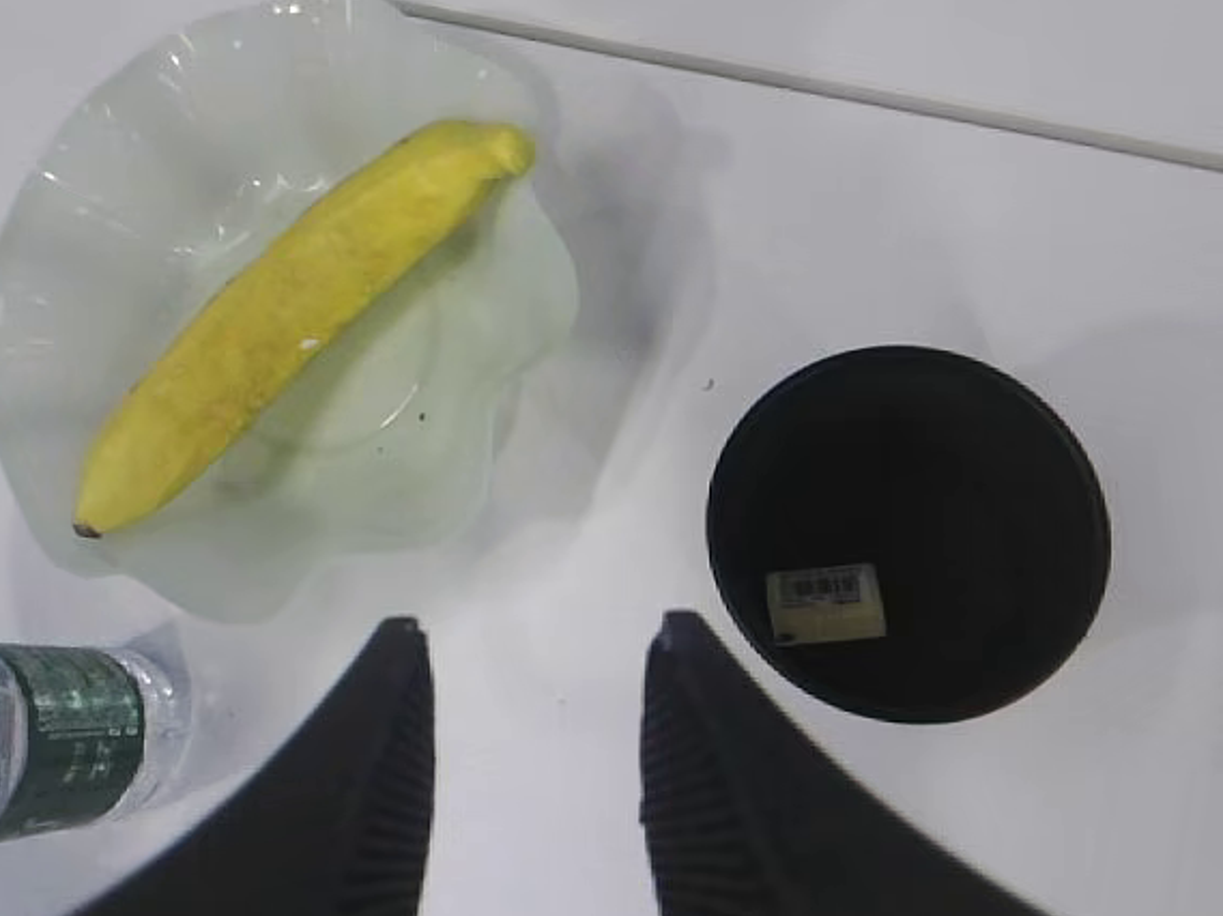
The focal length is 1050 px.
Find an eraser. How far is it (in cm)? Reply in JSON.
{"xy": [830, 603], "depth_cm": 30.8}
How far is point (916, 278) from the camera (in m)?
0.34
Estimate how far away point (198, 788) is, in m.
0.38
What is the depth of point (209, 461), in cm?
36.9
